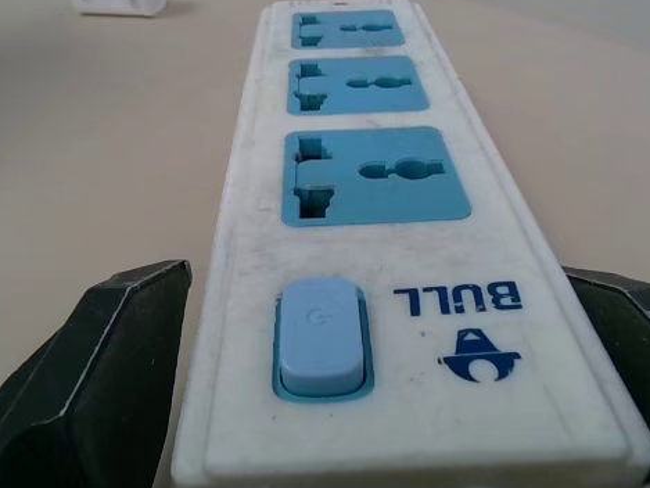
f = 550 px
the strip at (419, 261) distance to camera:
8.4 centimetres
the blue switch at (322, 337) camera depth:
7.0 centimetres
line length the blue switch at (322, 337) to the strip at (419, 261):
2.2 centimetres
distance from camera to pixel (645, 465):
6.2 centimetres
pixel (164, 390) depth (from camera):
8.4 centimetres
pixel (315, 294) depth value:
7.5 centimetres
